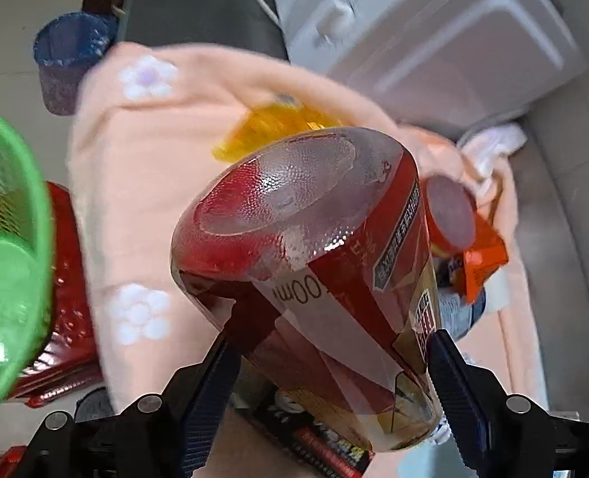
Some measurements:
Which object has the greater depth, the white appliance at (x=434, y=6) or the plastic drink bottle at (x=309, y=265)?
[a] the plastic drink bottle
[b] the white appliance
b
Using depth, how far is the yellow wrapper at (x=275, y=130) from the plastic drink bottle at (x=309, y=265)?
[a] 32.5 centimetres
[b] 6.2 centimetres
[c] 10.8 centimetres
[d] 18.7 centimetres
d
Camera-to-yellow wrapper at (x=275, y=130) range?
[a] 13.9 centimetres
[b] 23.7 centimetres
b
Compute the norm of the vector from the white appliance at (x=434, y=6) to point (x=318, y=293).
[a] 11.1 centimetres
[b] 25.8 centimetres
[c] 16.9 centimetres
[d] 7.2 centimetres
b
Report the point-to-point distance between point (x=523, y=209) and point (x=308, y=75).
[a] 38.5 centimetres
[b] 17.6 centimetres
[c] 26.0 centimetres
a
